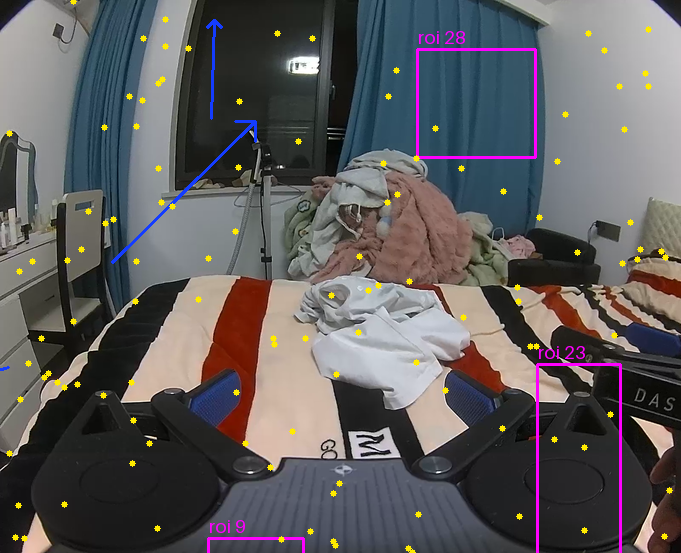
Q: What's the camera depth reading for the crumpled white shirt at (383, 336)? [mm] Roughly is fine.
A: Approximately 460 millimetres
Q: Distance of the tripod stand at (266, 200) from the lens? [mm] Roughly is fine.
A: Approximately 1369 millimetres
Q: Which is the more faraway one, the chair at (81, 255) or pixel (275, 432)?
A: The chair at (81, 255)
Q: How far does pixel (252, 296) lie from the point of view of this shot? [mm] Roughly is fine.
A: Approximately 660 millimetres
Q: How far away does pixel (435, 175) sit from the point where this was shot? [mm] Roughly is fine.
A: Approximately 1721 millimetres
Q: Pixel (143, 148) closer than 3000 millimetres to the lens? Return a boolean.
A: True
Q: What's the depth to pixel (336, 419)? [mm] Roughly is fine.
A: Approximately 347 millimetres
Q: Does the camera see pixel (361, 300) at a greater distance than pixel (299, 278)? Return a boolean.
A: False
